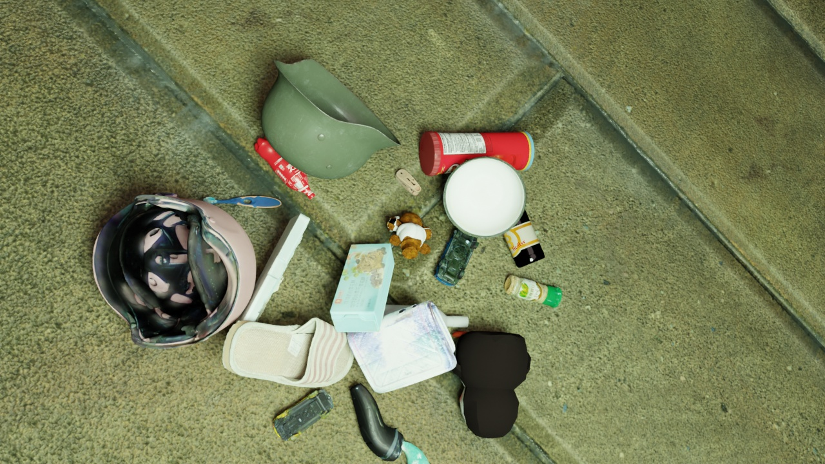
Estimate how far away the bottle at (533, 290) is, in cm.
116.2
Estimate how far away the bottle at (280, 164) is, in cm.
107.3
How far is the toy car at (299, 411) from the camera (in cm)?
99.1
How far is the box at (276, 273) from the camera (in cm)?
97.6
